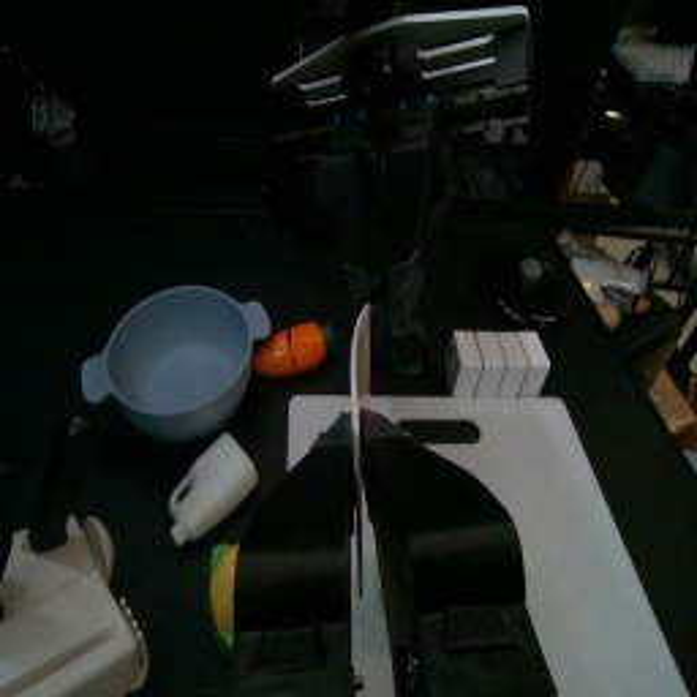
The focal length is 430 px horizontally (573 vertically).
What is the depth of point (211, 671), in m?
0.275
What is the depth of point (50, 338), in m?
0.425
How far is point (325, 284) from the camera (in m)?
0.509
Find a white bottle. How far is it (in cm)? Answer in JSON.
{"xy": [224, 475], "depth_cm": 32.8}
